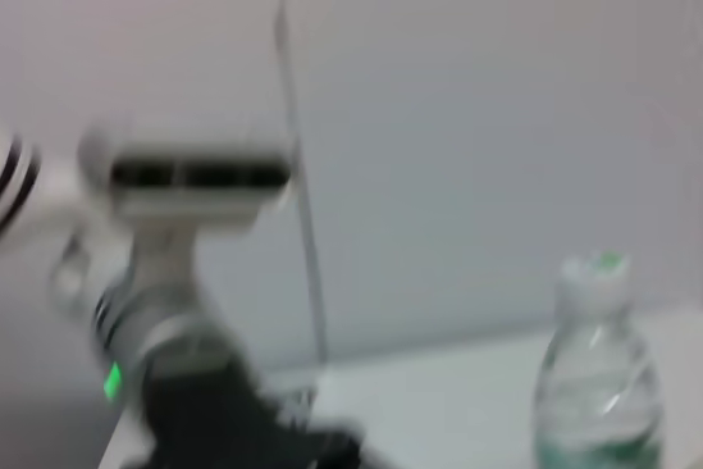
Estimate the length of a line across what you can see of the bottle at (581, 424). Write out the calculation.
True size ≈ 6.0 cm
Opposite edges: (534, 424), (661, 424)
Size in pixels = 661 - 534 = 127 px
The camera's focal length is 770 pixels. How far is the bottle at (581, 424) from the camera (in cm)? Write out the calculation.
Distance = focal length * true size / size in pixels = 770 * 6.0 / 127 = 36.4 cm
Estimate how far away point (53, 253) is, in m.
0.702
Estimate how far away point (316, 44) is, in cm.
70.9
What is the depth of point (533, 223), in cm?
78.5
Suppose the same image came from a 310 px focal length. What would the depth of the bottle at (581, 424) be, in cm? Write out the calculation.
Distance = focal length * true size / size in pixels = 310 * 6.0 / 127 = 14.6 cm
